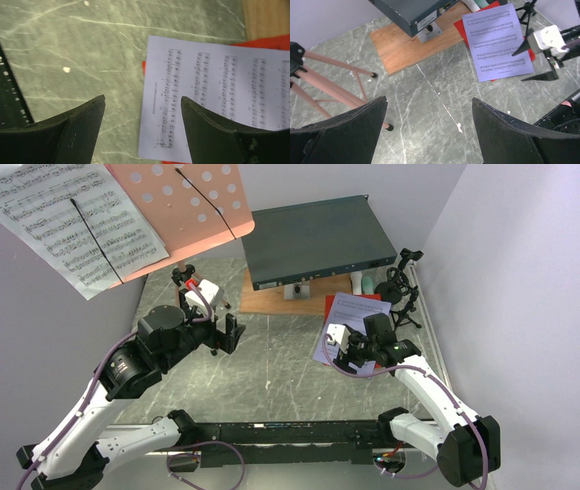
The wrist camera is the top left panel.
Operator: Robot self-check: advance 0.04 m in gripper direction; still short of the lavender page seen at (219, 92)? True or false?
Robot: true
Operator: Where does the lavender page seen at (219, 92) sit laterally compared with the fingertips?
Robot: right by 0.132 m
